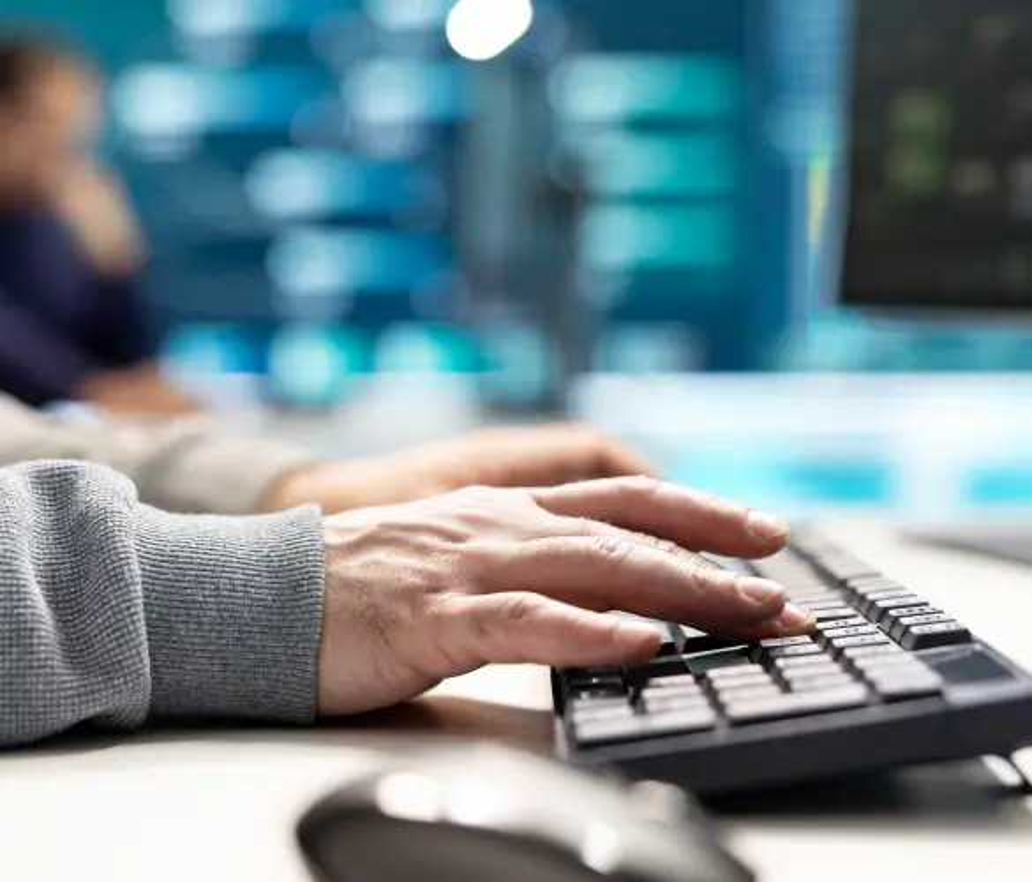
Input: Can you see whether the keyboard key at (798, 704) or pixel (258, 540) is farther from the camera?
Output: Pixel (258, 540)
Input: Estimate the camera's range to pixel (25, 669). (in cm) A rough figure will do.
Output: 82 centimeters
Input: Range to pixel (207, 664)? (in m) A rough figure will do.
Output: 0.84 meters
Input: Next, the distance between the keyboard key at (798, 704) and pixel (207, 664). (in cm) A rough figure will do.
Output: 24 centimeters
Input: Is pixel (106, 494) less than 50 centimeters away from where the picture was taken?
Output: No
